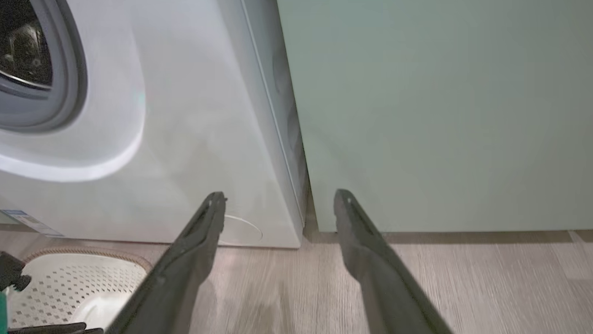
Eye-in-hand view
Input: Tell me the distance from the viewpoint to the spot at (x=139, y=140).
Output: 28.7 cm
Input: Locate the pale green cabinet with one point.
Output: (x=448, y=94)
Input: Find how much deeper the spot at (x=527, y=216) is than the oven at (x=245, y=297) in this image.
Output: not in this picture
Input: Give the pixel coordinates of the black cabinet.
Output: no black cabinet in view
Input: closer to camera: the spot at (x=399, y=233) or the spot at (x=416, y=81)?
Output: the spot at (x=416, y=81)
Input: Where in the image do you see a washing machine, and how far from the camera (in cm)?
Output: (x=172, y=121), 25.8 cm
